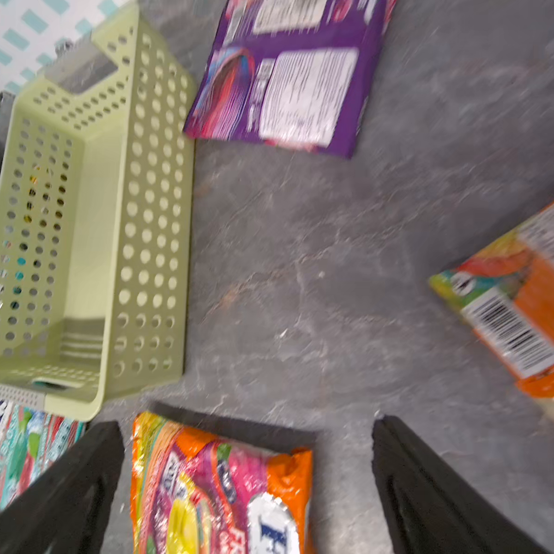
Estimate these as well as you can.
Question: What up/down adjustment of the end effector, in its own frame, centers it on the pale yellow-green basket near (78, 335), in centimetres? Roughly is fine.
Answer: 13 centimetres down

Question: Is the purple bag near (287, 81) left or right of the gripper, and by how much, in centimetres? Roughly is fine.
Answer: 3 centimetres to the right

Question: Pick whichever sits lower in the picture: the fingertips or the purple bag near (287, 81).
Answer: the fingertips

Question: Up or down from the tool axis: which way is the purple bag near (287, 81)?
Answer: up

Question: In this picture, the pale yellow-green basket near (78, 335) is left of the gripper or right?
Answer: left

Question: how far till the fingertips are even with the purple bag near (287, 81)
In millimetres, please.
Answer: 204 millimetres

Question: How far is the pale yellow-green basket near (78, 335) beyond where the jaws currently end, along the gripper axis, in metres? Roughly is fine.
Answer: 0.22 metres

